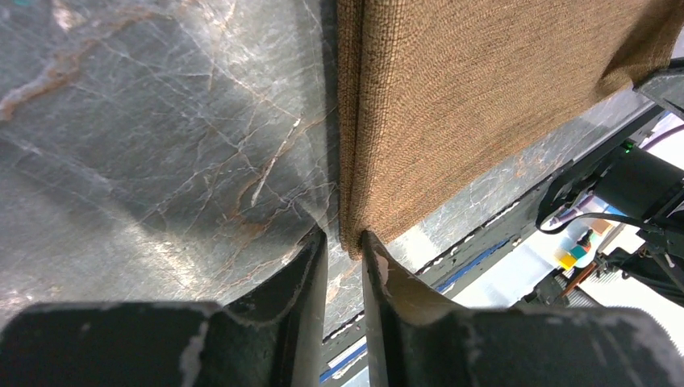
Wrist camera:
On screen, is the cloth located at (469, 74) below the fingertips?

No.

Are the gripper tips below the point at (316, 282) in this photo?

No.

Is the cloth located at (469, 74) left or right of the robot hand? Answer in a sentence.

With respect to the fingers, the cloth located at (469, 74) is located on the right.

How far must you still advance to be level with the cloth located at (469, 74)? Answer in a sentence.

Along the gripper's pointing direction, the cloth located at (469, 74) lies ahead of the fingertips by 1.4 inches.

